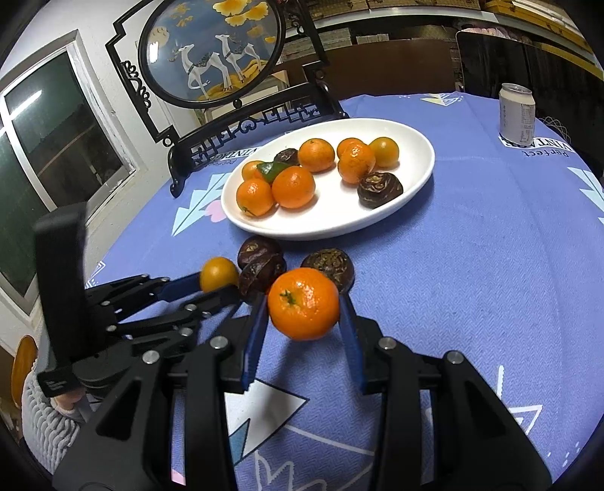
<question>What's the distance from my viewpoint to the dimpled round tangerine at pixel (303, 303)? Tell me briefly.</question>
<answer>The dimpled round tangerine at pixel (303, 303) sits 4.2in from the camera.</answer>
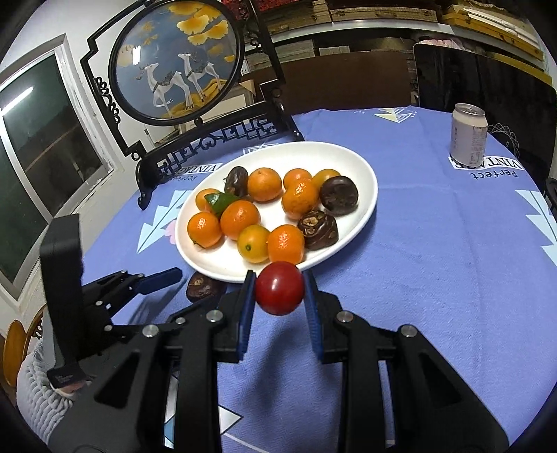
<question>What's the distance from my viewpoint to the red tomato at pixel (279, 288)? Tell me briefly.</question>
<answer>The red tomato at pixel (279, 288) sits 4.1in from the camera.</answer>
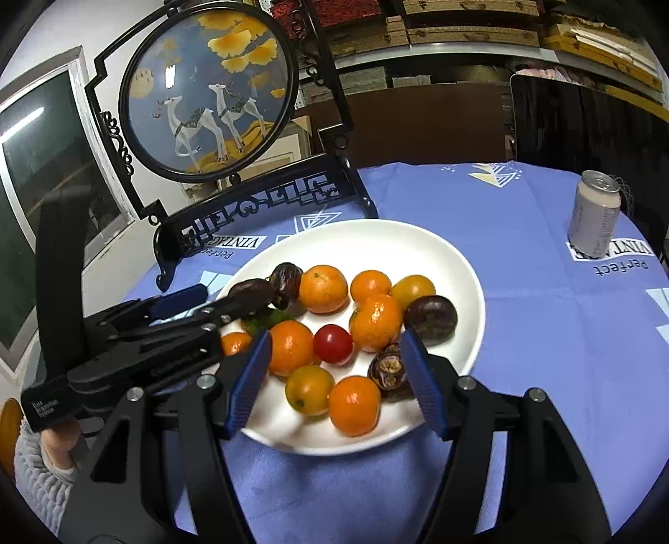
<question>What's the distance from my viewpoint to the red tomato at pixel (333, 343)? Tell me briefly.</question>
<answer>The red tomato at pixel (333, 343) sits 7.0in from the camera.</answer>
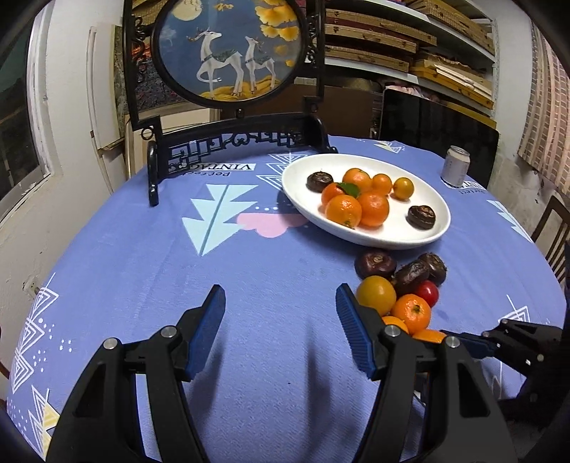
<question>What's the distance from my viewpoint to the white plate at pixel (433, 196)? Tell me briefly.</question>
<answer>The white plate at pixel (433, 196) sits 11.5in from the camera.</answer>
